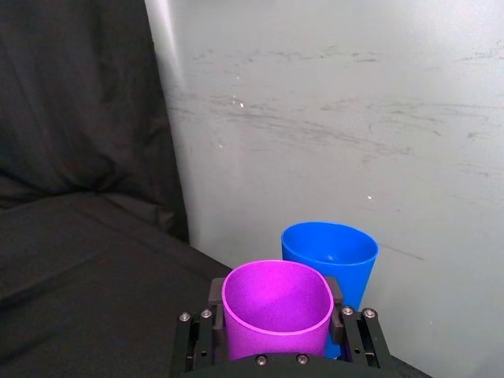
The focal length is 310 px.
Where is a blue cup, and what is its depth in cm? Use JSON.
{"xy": [339, 251], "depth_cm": 22.8}
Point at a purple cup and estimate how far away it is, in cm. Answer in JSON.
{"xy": [279, 305], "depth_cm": 16.9}
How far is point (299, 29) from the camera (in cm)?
55.4
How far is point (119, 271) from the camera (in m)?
0.467
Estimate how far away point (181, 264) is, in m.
0.478
